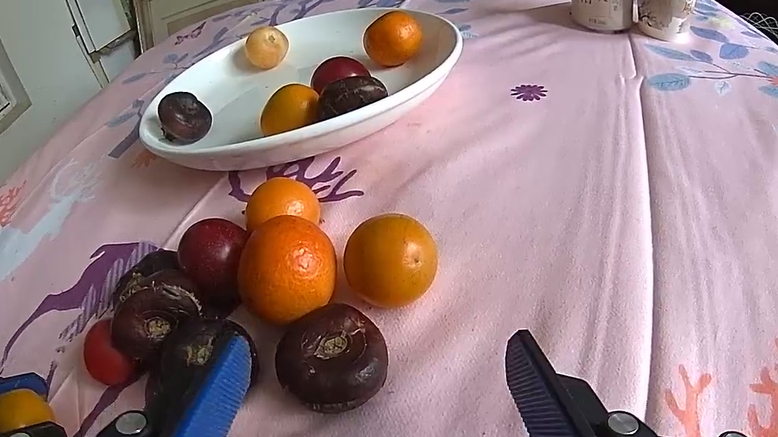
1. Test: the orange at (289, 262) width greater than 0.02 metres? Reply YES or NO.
YES
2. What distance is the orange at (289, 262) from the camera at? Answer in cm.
about 15.6 centimetres
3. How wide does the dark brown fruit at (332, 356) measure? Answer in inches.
about 1.6 inches
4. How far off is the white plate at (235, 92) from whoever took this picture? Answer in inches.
about 14.1 inches
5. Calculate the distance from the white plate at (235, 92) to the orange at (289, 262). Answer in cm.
about 26.2 centimetres
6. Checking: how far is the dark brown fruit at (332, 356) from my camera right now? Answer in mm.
about 143 millimetres
